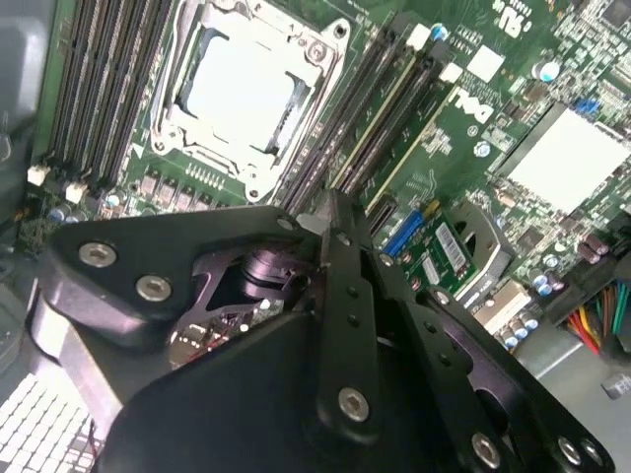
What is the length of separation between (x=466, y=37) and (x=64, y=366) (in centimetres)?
19.3

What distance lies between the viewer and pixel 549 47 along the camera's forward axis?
0.177m

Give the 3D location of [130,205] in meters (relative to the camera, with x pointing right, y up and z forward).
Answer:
(-0.108, 0.017, 0.229)

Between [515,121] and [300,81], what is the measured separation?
0.109 meters

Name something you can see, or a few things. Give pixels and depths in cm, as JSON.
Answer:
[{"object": "processor socket", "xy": [242, 94], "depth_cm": 18.6}]

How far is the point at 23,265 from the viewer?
246 mm

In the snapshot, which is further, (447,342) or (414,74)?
(414,74)

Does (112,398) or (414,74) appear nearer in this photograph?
(112,398)

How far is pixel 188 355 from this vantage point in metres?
0.253

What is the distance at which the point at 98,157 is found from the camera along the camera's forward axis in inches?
8.16

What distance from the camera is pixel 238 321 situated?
265 millimetres

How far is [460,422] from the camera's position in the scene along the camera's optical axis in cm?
7.0

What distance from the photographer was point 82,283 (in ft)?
0.215

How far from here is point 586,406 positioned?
21.4 centimetres

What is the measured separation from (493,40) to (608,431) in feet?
0.668

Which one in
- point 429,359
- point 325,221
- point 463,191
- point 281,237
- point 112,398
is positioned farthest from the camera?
point 463,191

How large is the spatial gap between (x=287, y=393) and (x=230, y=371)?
0.011 m

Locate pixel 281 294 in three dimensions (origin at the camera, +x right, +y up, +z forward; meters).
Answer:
(-0.009, -0.018, 0.114)
